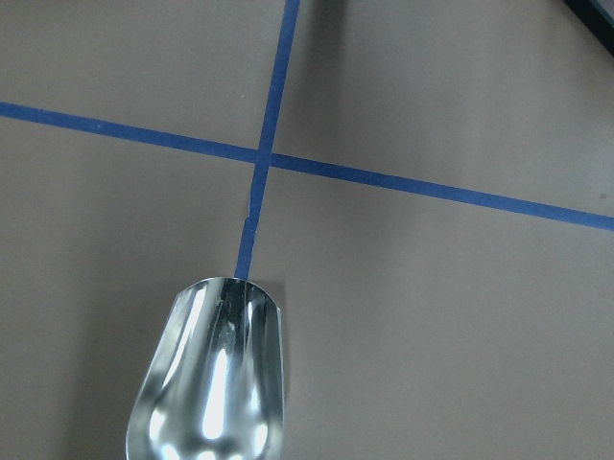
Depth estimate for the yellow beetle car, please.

I can't see the yellow beetle car here.

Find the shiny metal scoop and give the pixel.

(217, 383)

